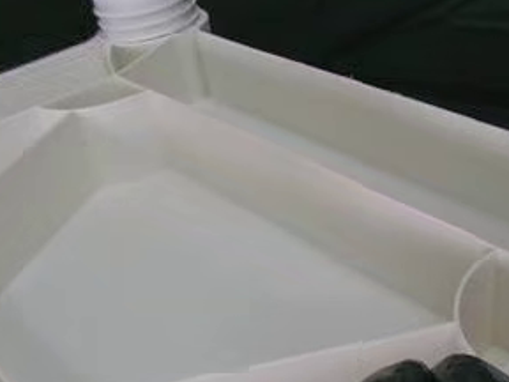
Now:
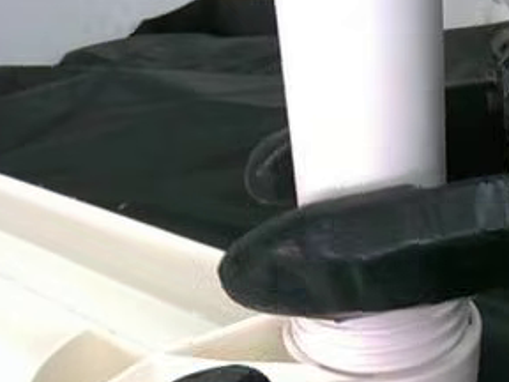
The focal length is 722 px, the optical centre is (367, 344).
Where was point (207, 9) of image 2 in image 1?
out of view
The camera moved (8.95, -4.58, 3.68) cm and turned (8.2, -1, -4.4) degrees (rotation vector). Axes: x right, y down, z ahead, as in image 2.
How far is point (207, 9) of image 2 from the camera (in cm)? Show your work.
Same point in image 1: out of view, so can't triangulate
Depth by eye ≈ 68.0 cm
